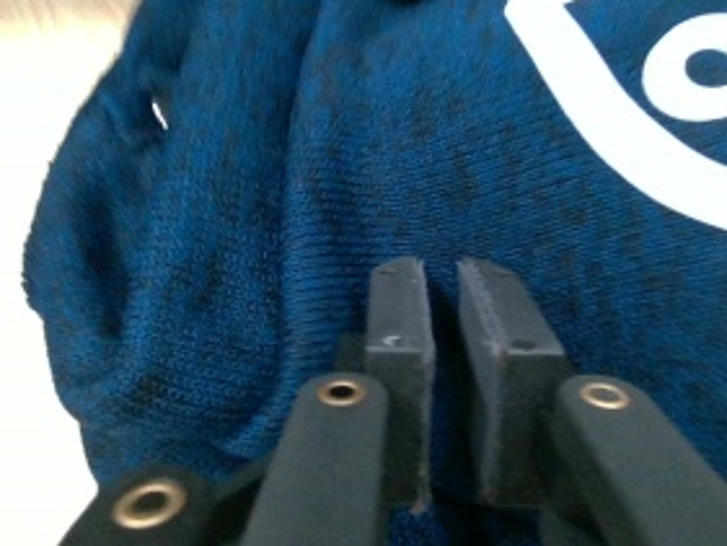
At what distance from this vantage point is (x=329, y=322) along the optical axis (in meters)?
0.104

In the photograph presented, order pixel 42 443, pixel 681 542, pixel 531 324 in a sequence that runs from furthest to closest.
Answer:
1. pixel 42 443
2. pixel 531 324
3. pixel 681 542

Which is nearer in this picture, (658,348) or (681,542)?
(681,542)

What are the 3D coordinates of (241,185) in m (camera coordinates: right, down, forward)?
(-0.027, -0.019, 0.125)

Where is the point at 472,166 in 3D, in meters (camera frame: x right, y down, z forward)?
(0.023, -0.023, 0.119)

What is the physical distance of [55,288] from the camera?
12.1 cm

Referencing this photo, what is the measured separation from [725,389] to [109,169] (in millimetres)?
144

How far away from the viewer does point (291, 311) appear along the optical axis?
0.106 meters

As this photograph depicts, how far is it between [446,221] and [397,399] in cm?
5.2

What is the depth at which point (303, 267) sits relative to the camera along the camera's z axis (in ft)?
0.361

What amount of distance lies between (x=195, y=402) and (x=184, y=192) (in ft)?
0.152

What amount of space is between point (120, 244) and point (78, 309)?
0.021 m

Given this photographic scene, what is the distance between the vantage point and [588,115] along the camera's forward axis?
5.00 inches

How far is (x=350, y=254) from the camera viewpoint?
11.4 cm

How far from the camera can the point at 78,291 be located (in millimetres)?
119

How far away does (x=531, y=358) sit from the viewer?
0.234ft

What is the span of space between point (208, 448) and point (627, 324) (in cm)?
7.5

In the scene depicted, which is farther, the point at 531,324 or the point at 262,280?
the point at 262,280

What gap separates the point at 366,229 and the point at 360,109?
0.146 ft

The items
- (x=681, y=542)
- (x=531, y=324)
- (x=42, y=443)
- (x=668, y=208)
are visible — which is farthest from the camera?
(x=42, y=443)

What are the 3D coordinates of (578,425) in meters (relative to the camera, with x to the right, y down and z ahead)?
(0.023, 0.017, 0.061)

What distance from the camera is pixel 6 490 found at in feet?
0.406

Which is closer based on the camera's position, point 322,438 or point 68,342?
point 322,438
